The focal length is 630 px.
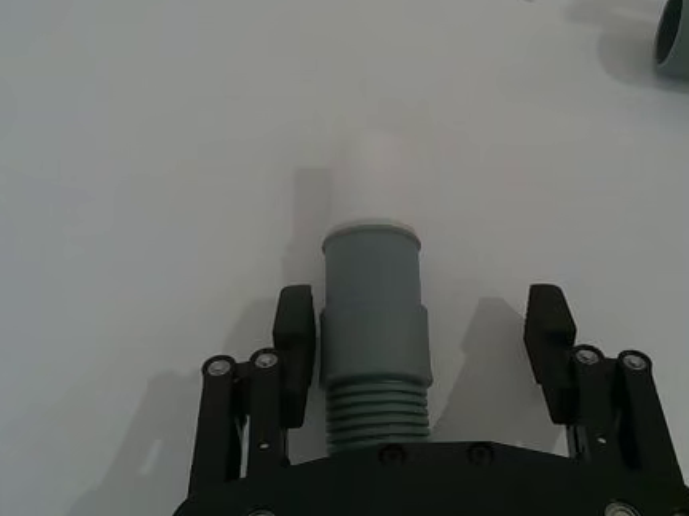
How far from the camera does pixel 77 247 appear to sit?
154 mm

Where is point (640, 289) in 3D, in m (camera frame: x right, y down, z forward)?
(0.077, 0.008, 0.158)

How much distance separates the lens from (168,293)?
152mm

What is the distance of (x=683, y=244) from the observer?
0.165 m

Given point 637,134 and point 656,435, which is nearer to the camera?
point 656,435

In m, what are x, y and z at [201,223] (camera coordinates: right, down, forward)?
(-0.035, -0.009, 0.159)

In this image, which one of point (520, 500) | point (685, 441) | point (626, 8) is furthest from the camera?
point (626, 8)

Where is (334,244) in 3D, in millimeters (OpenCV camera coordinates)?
(-2, -3, 155)

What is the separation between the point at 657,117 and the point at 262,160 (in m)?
0.120

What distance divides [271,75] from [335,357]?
0.083m

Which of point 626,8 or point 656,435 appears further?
point 626,8

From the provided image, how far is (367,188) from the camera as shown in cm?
16.2

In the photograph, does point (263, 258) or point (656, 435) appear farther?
point (263, 258)

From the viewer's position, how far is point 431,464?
0.104 meters

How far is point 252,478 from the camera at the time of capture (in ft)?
0.347

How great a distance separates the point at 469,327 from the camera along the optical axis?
151 millimetres

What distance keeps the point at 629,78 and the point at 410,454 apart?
0.145 metres

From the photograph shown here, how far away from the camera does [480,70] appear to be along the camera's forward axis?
0.183 meters

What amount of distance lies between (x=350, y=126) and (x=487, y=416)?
84 millimetres

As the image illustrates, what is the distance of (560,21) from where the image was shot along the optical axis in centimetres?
19.5

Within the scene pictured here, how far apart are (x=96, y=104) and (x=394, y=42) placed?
85 millimetres

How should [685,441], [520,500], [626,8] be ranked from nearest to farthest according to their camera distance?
[520,500], [685,441], [626,8]

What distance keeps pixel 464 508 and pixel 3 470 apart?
97 mm
